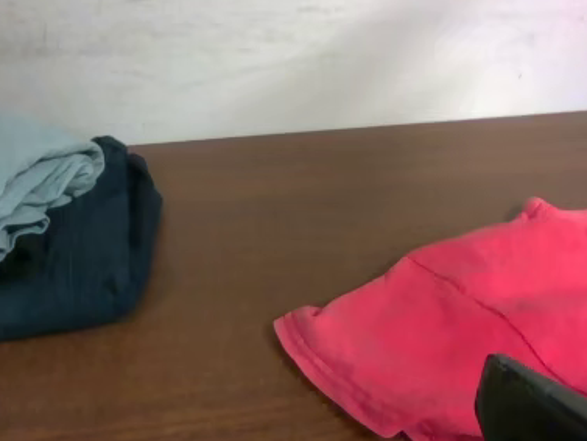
**fingertips to the left of the T-shirt @ <583, 290>? Return a boolean.**
true

**Is 0.4 metres of forward travel enough to carry the fingertips beyond the point where they line up with the T-shirt @ <583, 290>? Return a boolean.**
true

